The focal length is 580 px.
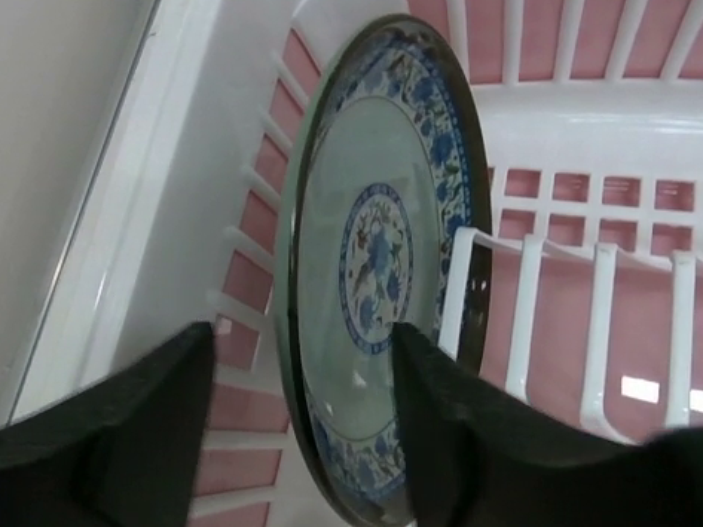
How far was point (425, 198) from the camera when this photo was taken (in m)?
0.21

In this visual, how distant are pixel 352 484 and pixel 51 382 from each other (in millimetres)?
80

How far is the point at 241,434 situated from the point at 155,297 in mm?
69

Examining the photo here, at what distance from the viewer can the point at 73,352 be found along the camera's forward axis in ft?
0.43

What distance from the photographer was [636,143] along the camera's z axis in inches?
9.80

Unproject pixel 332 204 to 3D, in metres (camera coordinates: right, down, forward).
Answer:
(-0.005, -0.015, 0.151)

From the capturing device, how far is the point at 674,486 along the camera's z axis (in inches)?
1.34

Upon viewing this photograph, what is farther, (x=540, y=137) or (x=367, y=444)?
(x=540, y=137)

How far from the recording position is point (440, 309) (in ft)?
0.71

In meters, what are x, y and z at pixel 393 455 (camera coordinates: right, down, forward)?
(0.013, 0.060, 0.182)

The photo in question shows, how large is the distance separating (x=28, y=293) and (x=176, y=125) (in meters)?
0.28

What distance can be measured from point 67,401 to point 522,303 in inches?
6.62

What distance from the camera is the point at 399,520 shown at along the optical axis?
0.17 meters

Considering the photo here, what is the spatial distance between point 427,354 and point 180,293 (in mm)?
70

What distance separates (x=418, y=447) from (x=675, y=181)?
199 mm

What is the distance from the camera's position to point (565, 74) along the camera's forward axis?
240 millimetres

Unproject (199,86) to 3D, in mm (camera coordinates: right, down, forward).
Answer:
(-40, -46, 150)

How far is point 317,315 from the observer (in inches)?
5.79

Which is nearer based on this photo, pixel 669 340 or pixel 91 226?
pixel 91 226

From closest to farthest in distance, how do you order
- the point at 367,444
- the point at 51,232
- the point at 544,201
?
the point at 367,444 → the point at 544,201 → the point at 51,232

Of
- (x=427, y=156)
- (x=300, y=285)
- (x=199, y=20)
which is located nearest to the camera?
(x=300, y=285)

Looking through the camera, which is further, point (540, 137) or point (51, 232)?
point (51, 232)

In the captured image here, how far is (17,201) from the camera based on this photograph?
13.72 inches
